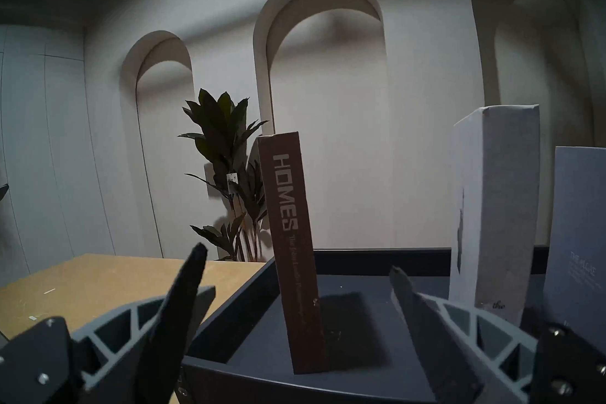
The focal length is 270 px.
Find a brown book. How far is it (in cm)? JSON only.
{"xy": [280, 150], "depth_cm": 25.1}
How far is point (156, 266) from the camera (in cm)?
93.5
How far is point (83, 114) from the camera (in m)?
2.052
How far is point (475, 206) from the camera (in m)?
0.182
